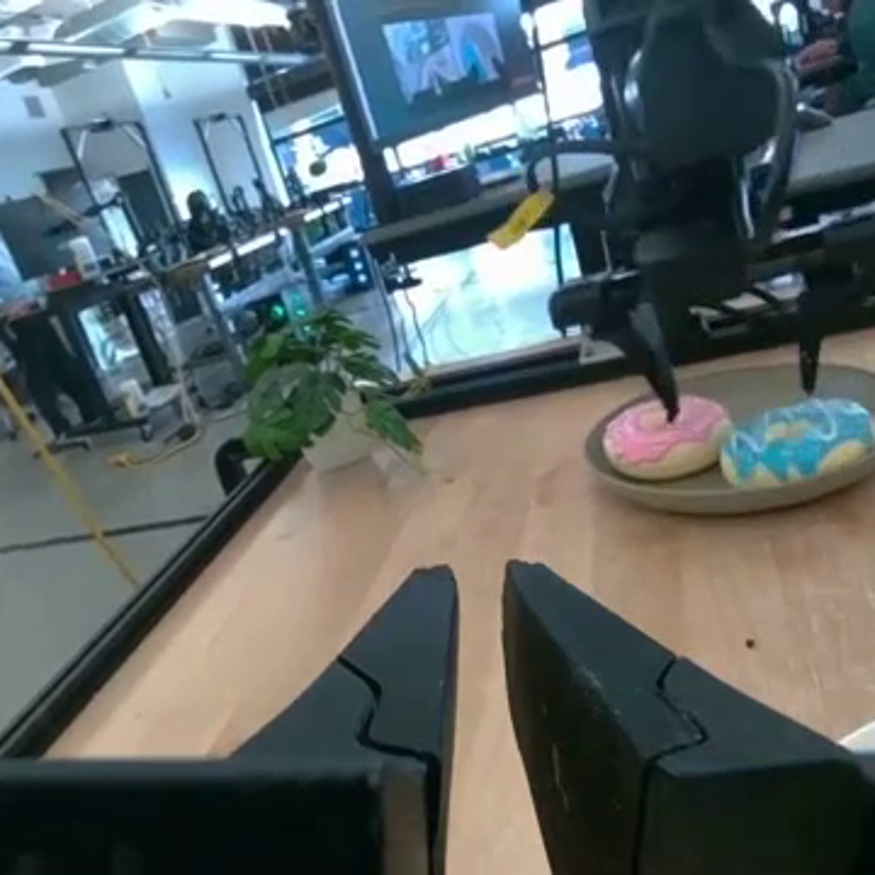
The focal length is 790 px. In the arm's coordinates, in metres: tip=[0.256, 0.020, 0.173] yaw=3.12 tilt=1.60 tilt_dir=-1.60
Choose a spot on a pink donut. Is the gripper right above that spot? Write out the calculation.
Pink donut: pixel (667, 438)
Where the gripper would land: below the picture
Gap right in the picture ≈ 0.123 m
Gap up in the picture ≈ 0.372 m
Picture right, in the arm's axes = (cos(yaw), sin(yaw)) = (cos(3.12), sin(3.12)) = (-1.000, 0.022)
Picture up, in the arm's axes = (-sin(yaw), cos(yaw)) = (-0.022, -1.000)
Move = gap right · picture right + gap up · picture up = 0.123 · (-1.000, 0.022) + 0.372 · (-0.022, -1.000) = (-0.131, -0.369) m
New position = tip + move = (0.256, 0.020) + (-0.131, -0.369) = (0.125, -0.349) m
Distance to move = √((-0.131)² + (-0.369)²) = 0.392 m
Lined up (within 0.02 m)? 0.392 ≥ 0.02, so no
